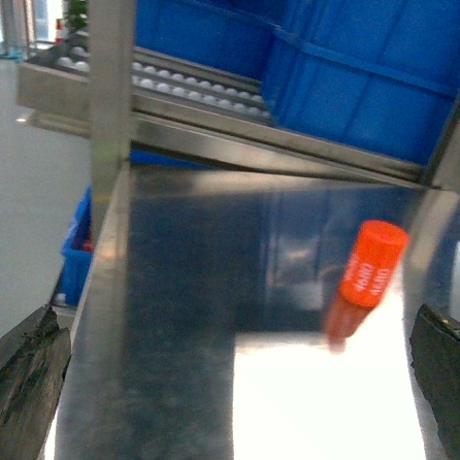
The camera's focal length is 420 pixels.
Q: What's the biggest dimension of the capacitor near [373, 264], in mm?
A: 93 millimetres
Q: How far from the camera would you say the capacitor near [373, 264] is, in mm?
A: 417 millimetres
Q: How far are the steel table near [173, 283] and the capacitor near [373, 264] from each other, in mm?
A: 205 millimetres
